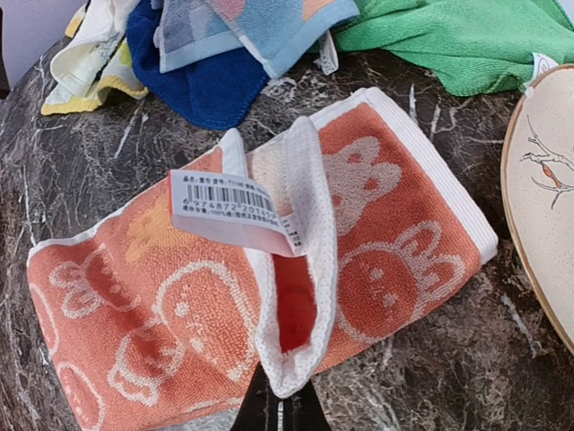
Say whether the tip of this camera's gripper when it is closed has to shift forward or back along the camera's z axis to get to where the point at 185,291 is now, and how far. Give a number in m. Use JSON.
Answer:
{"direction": "forward", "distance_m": 0.032}

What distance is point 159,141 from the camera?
21.7 centimetres

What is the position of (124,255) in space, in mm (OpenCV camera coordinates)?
(-87, 22, 158)

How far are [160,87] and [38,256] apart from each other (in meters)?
0.155

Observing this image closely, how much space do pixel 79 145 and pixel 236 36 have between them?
0.591 feet

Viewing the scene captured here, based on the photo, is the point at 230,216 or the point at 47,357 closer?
the point at 230,216

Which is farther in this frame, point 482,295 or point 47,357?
point 47,357

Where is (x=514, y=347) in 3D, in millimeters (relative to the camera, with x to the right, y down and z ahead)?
(124, 69, 119)

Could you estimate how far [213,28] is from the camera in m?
0.194

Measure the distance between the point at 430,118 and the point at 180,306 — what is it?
0.174 metres

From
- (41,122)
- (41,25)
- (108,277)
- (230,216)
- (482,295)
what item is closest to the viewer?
(230,216)

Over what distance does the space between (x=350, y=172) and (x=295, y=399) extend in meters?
0.107

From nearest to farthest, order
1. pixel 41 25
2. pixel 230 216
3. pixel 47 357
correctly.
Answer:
pixel 230 216
pixel 47 357
pixel 41 25

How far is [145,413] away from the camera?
129 millimetres

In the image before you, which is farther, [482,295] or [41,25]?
[41,25]

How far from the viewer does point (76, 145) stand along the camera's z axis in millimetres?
250

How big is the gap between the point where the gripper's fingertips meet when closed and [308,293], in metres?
0.029

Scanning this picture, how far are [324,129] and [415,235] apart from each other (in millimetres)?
77

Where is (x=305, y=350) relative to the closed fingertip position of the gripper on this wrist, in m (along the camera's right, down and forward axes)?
(0.007, -0.015, -0.015)

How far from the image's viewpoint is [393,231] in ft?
0.434

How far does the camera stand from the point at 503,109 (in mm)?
156

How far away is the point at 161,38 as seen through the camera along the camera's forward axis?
0.695 feet

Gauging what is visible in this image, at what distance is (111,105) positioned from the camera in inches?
9.86

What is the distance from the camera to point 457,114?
0.537 feet

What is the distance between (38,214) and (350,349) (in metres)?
0.298

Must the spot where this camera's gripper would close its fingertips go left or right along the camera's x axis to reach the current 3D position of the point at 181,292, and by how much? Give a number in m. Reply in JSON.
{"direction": "left", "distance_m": 0.042}

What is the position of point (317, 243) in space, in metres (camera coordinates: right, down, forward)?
(0.013, 0.009, 0.099)
